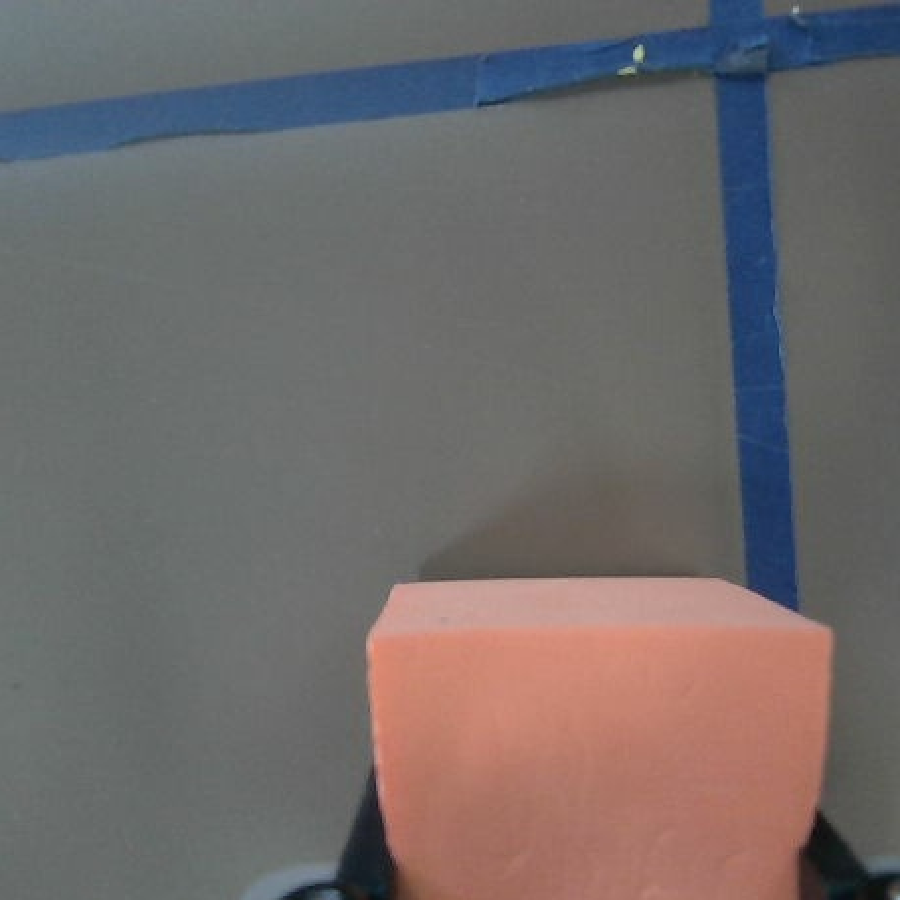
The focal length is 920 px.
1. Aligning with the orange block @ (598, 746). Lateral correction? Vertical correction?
right 0.0 centimeters / up 2.7 centimeters
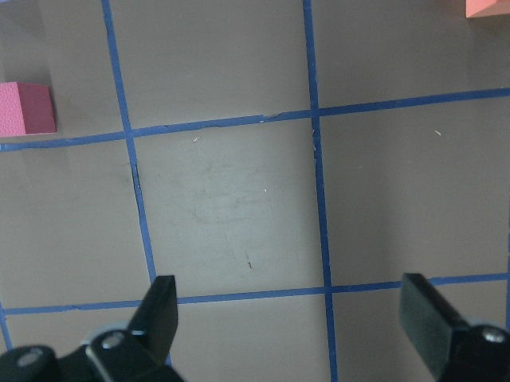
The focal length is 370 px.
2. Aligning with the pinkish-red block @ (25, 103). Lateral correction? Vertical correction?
left 29.5 centimeters / up 8.1 centimeters
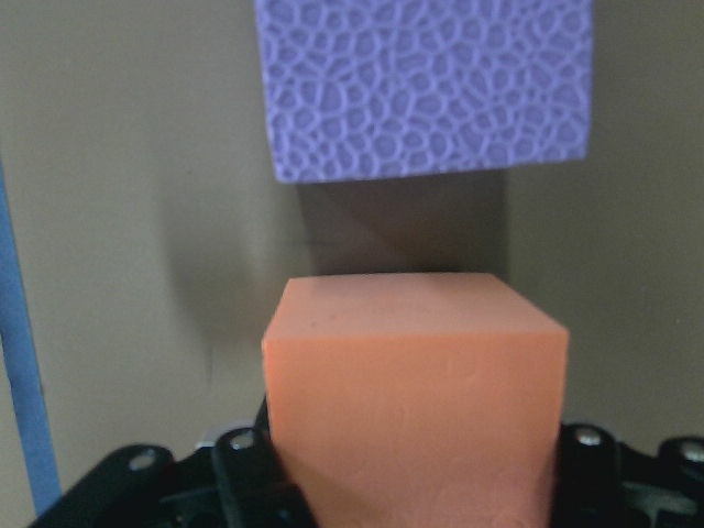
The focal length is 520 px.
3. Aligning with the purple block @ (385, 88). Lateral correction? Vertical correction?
left 0.6 centimeters / up 8.2 centimeters
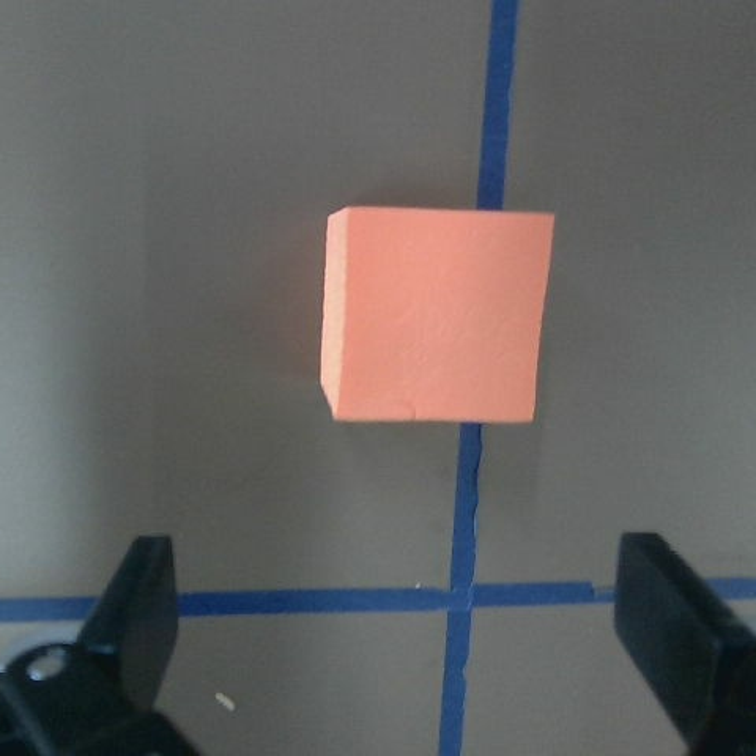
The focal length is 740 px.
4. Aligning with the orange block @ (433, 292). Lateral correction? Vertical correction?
right 1.4 centimeters / up 5.0 centimeters
